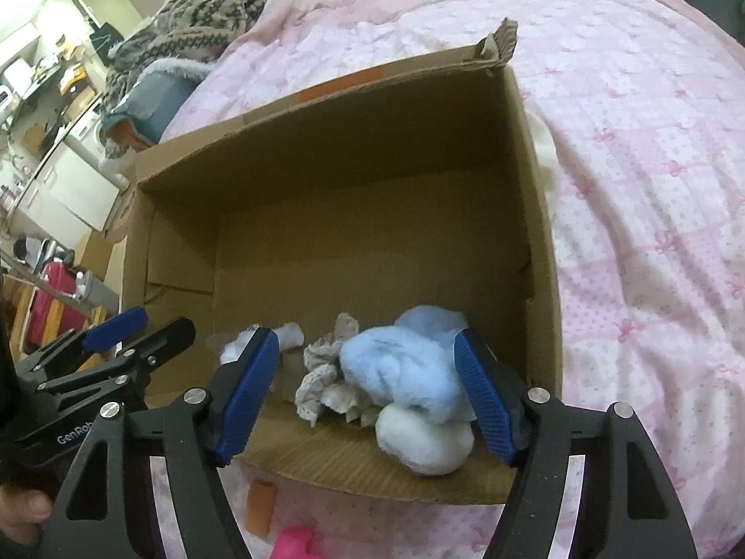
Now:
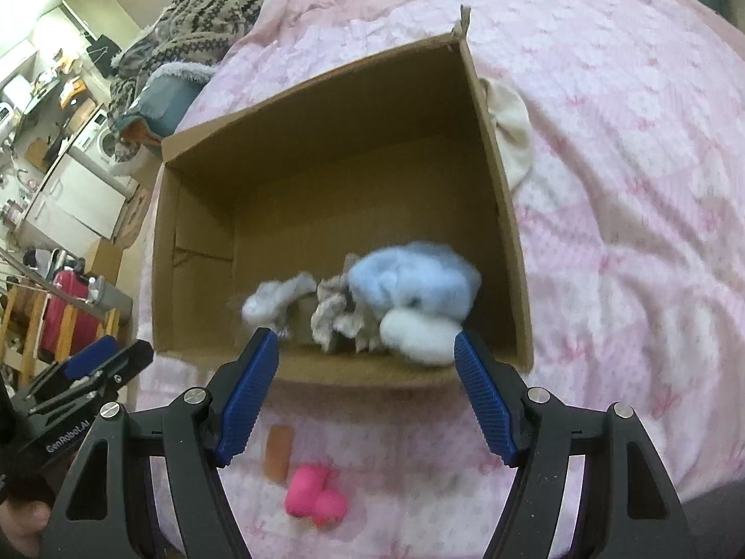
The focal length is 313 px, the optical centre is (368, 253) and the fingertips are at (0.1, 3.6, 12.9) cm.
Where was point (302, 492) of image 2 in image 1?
[285, 557]
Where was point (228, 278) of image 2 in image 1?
[208, 313]
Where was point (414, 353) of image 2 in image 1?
[414, 467]
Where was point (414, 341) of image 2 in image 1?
[415, 456]
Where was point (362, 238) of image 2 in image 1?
[359, 290]
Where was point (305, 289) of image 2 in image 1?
[291, 344]
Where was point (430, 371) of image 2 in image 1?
[431, 482]
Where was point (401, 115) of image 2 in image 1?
[416, 146]
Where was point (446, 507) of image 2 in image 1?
out of view
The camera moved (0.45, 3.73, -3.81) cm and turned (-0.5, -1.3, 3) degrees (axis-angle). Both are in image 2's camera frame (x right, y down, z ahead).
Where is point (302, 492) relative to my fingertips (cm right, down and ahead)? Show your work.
In image 1: (285, 557)
Lens distortion: too large to triangulate
Depth by eye ≈ 16.4 cm
Right of the camera ≈ -4.5 cm
Down from the camera ≈ 16.3 cm
Offset = (right, down, depth) - fingertips = (-4.5, 16.3, 16.4) - (0.1, 3.6, 12.9) = (-4.6, 12.7, 3.5) cm
Would closing now pinch that exact spot? no
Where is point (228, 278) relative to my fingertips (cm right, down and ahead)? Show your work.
In image 1: (208, 313)
Lens distortion: too large to triangulate
Depth by eye ≈ 32.0 cm
Right of the camera ≈ -15.5 cm
Down from the camera ≈ 2.7 cm
Offset = (right, down, depth) - fingertips = (-15.5, 2.7, 32.0) - (0.1, 3.6, 12.9) = (-15.6, -0.9, 19.1) cm
Would closing now pinch that exact spot? no
